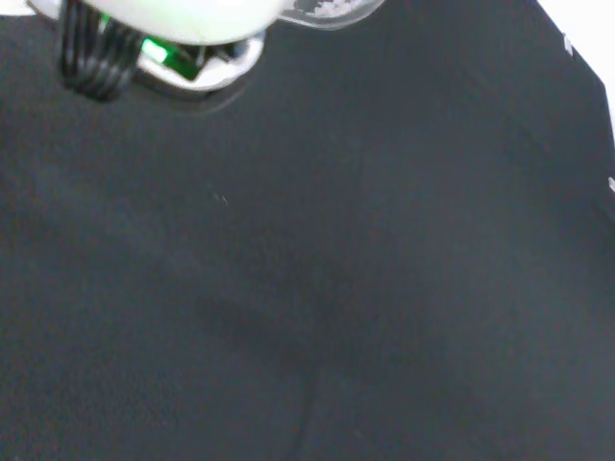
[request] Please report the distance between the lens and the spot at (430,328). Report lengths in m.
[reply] 0.459m
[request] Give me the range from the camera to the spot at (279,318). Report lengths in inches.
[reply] 14.3in
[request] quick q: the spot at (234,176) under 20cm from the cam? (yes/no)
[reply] No
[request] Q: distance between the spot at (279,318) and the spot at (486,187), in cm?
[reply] 32.8cm
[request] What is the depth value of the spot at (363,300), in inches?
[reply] 16.5in
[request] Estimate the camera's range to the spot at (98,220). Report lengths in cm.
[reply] 30.6cm
